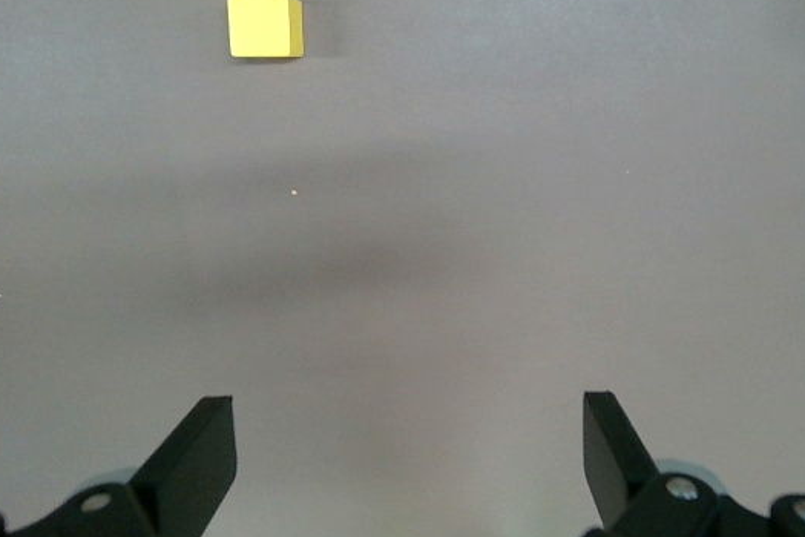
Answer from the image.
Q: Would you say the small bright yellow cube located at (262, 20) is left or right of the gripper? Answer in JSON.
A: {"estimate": "left"}
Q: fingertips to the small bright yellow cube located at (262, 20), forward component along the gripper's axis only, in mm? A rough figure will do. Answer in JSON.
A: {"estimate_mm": 335}
